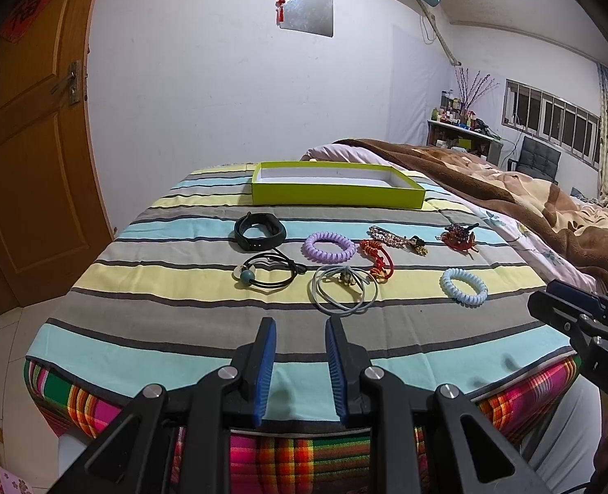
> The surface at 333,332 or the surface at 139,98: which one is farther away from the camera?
The surface at 139,98
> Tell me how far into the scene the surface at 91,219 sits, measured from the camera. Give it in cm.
76.0 cm
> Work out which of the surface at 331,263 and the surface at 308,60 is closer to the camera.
The surface at 331,263
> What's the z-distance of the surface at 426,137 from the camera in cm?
219.1 cm
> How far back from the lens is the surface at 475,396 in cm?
11.7 cm
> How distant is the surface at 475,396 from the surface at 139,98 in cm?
145.7 cm
